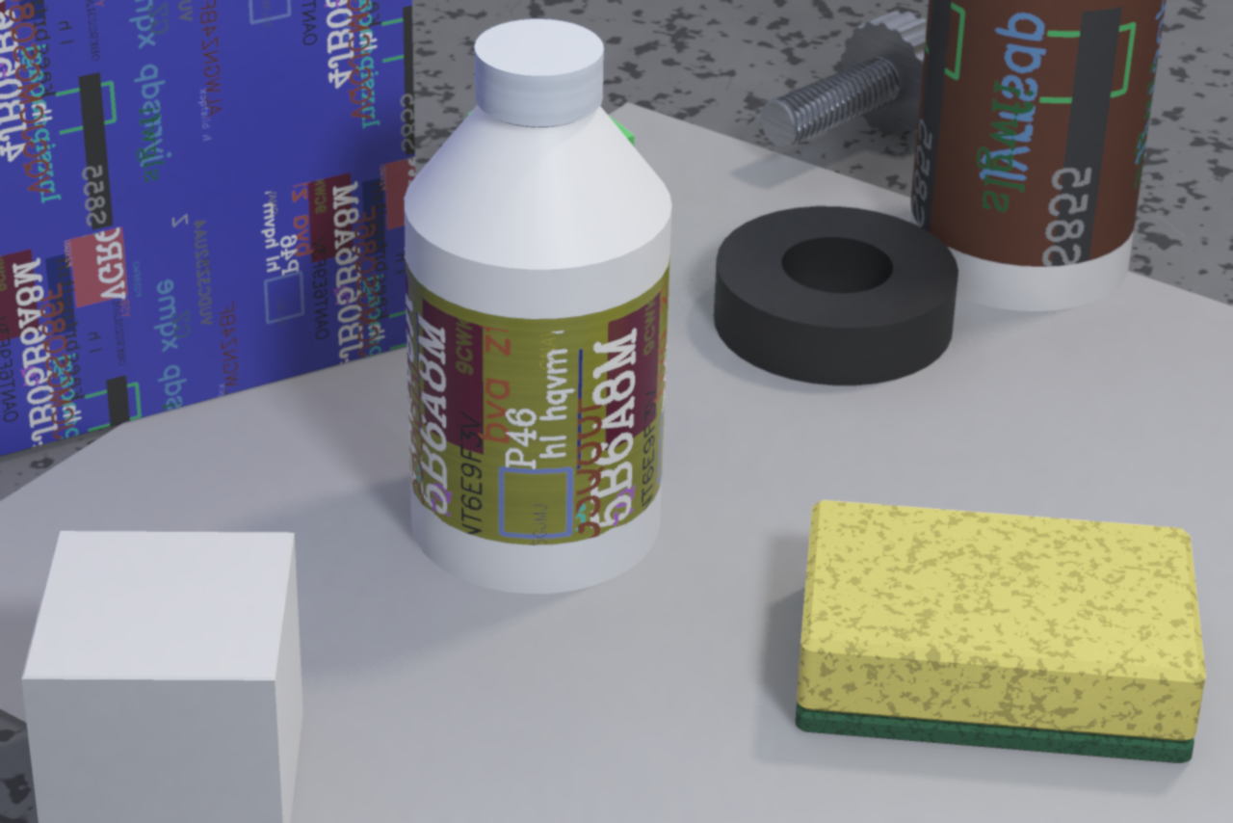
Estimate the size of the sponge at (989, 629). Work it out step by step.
Actual size ≈ 9.2 cm
Edges: (804, 615), (1202, 647)
Size in pixels = √((1202 − 804)² + (647 − 615)²) = 399 px
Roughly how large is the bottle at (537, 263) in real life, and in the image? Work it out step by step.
Actual size ≈ 14.3 cm
Edges: (537, 19), (537, 593)
Size in pixels = 593 − 19 = 574 px
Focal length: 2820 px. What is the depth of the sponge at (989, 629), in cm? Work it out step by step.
Depth = focal length × actual size ÷ size in pixels = 2820 × 9.2 ÷ 399 = 65.0 cm
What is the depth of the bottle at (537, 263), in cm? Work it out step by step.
Depth = focal length × actual size ÷ size in pixels = 2820 × 14.3 ÷ 574 = 70.3 cm
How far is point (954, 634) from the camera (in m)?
0.65
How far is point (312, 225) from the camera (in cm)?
76.4
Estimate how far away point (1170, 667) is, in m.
0.64
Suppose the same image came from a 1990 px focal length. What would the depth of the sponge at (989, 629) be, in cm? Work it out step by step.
Depth = focal length × actual size ÷ size in pixels = 1990 × 9.2 ÷ 399 = 45.9 cm
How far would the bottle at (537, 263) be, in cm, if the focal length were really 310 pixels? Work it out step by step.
Depth = focal length × actual size ÷ size in pixels = 310 × 14.3 ÷ 574 = 7.7 cm
